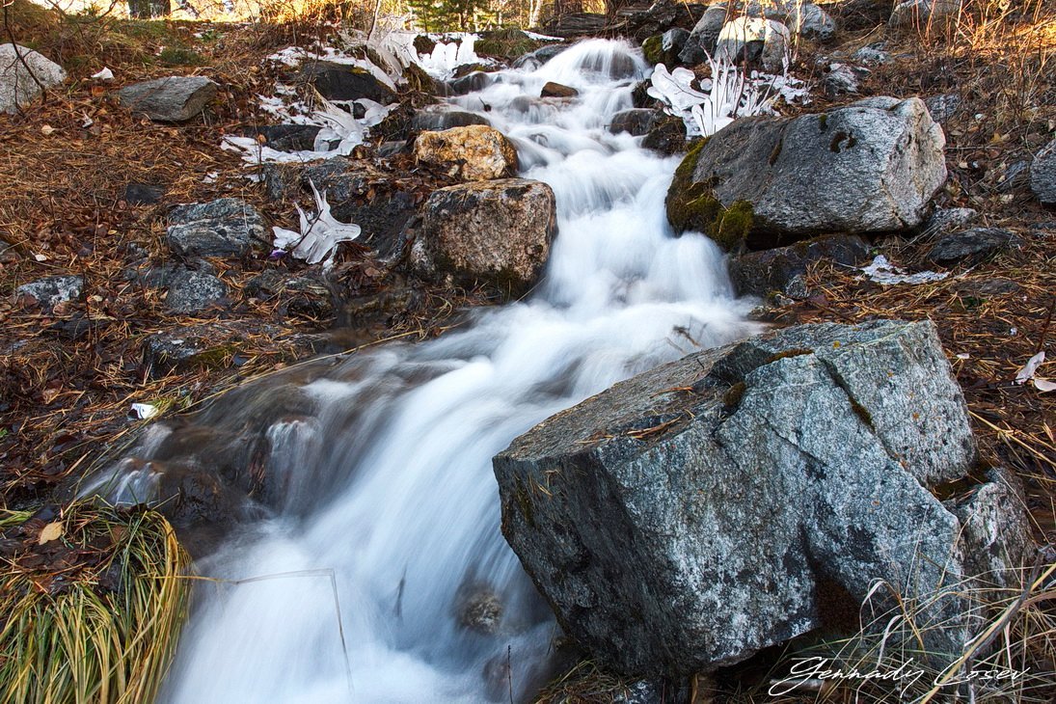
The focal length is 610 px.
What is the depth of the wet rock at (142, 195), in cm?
548.0
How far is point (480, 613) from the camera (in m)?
2.443
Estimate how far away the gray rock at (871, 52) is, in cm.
743.9
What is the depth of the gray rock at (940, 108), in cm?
571.1
